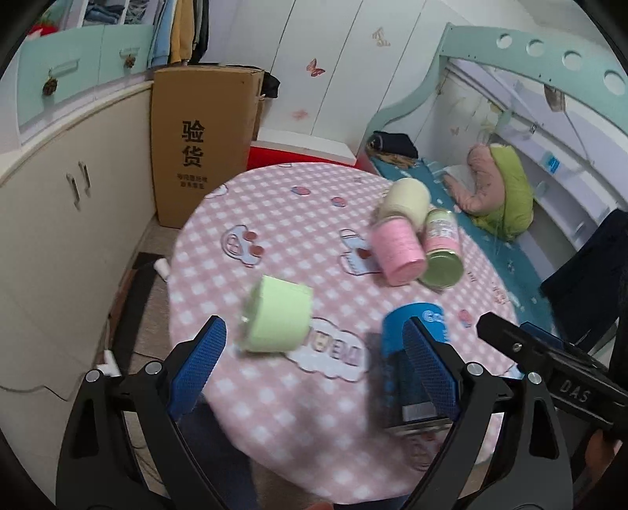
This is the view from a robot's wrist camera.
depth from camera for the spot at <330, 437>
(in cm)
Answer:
Approx. 15.1 centimetres
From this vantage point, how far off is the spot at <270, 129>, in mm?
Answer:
Approx. 1467 millimetres
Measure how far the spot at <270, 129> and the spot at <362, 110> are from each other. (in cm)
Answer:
Approx. 65.2 centimetres
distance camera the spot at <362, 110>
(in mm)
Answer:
Approx. 1456 millimetres
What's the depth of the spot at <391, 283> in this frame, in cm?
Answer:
Approx. 28.1 centimetres
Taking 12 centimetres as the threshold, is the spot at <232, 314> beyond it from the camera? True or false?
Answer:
True
